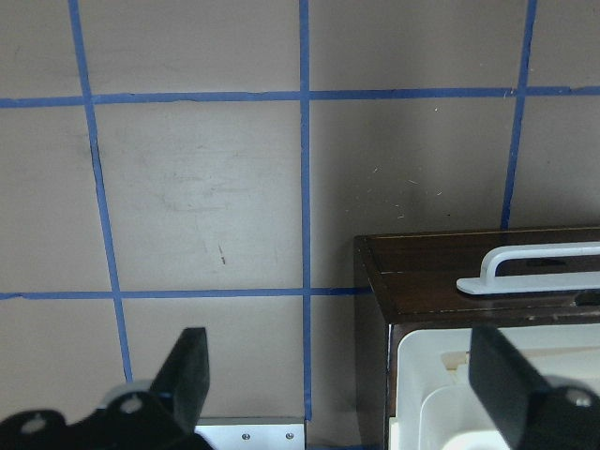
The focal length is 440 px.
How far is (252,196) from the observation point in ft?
1.69

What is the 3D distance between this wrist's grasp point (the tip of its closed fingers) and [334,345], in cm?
43.0

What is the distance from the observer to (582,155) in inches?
19.87

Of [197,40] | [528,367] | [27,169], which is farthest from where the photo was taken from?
[27,169]

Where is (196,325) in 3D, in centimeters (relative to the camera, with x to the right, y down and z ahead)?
(-14.5, 13.3, 57.2)

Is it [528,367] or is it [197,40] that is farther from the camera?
[197,40]

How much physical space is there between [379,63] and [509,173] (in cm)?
19.9

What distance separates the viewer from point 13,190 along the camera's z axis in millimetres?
510

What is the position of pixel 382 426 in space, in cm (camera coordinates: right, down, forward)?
(6.3, 16.9, 36.5)

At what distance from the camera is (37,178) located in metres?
0.51

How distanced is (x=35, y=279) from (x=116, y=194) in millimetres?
158

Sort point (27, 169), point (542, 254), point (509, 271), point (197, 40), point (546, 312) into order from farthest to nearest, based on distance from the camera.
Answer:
point (27, 169) > point (197, 40) > point (509, 271) > point (542, 254) > point (546, 312)

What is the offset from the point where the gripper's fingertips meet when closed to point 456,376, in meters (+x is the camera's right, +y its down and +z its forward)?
(0.083, 0.058, 0.118)

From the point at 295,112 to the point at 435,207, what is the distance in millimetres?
198

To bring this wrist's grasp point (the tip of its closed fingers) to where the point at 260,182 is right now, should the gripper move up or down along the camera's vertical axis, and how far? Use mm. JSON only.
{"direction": "up", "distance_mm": 87}

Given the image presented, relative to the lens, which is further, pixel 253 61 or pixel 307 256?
pixel 307 256

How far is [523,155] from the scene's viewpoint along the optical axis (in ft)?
1.65

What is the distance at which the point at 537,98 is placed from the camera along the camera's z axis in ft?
1.60

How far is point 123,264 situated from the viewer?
53.8cm

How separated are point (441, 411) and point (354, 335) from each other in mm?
310

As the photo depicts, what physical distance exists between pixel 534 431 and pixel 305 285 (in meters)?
0.47

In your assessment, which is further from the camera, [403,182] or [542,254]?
[403,182]

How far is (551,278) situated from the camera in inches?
14.63

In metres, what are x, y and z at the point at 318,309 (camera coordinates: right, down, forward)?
(0.014, 0.109, 0.557)

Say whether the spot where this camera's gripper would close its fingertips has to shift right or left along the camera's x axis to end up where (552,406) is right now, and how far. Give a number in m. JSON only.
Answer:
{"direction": "right", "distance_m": 0.043}

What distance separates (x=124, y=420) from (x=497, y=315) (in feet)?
0.99

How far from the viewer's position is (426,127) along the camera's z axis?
1.619ft
